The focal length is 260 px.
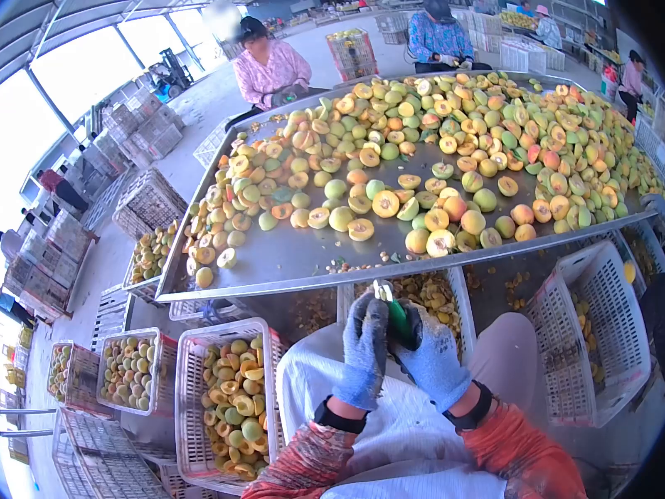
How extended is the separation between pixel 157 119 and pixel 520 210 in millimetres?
4668

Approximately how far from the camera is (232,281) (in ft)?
2.269

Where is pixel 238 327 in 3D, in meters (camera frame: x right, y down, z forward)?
(-0.287, 0.242, 0.722)

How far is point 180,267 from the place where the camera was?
0.762 metres

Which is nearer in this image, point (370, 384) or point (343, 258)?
point (370, 384)

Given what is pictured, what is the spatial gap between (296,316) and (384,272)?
0.607 meters

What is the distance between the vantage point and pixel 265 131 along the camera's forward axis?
1.240m

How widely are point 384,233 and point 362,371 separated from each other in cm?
42.2

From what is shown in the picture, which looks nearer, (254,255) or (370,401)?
(370,401)

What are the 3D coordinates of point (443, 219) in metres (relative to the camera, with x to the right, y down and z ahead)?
(0.256, -0.069, 0.547)

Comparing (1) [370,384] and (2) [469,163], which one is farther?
(2) [469,163]

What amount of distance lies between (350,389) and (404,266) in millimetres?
302

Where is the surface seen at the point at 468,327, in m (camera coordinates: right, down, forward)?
(0.346, 0.191, 0.554)

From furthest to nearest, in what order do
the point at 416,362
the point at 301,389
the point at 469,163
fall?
the point at 469,163, the point at 301,389, the point at 416,362

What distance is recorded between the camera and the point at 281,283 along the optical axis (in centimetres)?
56.7

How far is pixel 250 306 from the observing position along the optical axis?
953mm

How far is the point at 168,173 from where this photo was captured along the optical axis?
258.4cm

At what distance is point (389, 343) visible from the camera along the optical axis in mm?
283

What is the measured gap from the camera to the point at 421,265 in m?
0.497

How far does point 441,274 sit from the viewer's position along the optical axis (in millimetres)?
799

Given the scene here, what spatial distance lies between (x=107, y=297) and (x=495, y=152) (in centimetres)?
240.1

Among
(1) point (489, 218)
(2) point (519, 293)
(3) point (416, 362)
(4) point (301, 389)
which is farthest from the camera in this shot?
(2) point (519, 293)

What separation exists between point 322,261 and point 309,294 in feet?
1.418
